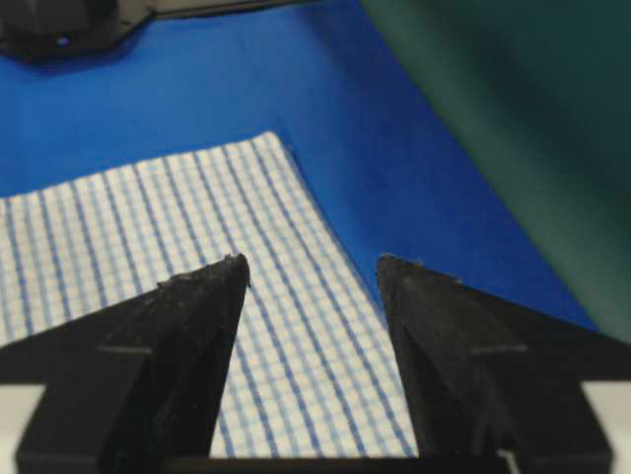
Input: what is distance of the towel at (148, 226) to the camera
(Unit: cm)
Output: 52.1 cm.
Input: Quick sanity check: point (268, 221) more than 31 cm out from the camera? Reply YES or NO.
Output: YES.
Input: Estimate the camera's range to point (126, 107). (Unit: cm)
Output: 62.8 cm.
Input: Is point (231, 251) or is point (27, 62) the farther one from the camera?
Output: Point (27, 62).
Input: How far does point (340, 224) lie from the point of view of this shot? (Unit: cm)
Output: 54.0 cm.
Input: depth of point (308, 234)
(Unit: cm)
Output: 52.8 cm.
